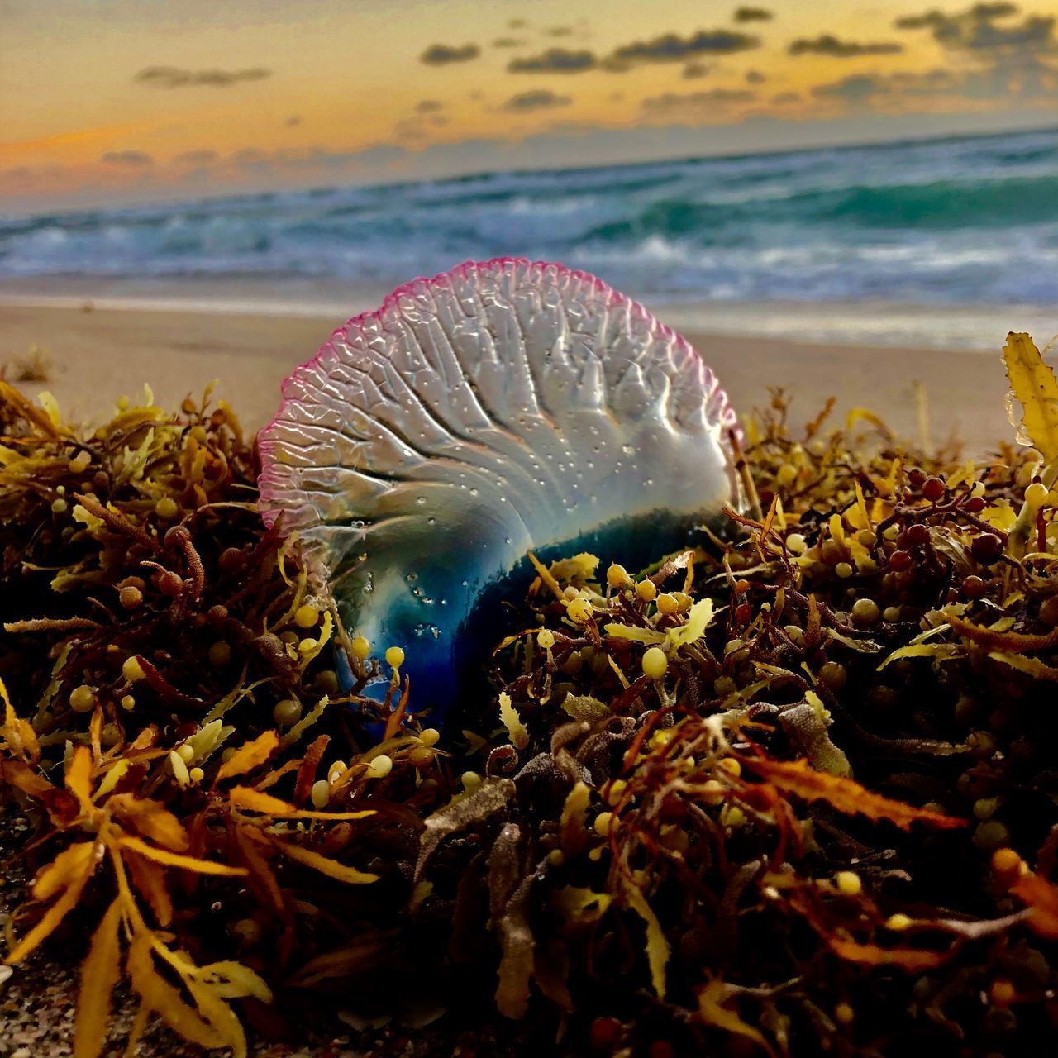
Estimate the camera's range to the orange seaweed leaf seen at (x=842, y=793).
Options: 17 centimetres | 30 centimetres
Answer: 30 centimetres
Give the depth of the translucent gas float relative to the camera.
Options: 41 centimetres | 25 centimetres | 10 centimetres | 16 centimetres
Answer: 41 centimetres
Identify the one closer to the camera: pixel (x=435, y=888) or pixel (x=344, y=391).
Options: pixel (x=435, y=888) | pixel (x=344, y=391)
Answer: pixel (x=435, y=888)
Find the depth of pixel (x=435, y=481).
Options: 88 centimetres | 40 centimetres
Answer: 40 centimetres
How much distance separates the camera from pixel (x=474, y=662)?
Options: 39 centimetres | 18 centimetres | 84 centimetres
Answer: 39 centimetres
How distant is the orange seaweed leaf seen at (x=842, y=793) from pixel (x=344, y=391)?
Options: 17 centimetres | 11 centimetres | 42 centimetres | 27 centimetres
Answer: 17 centimetres
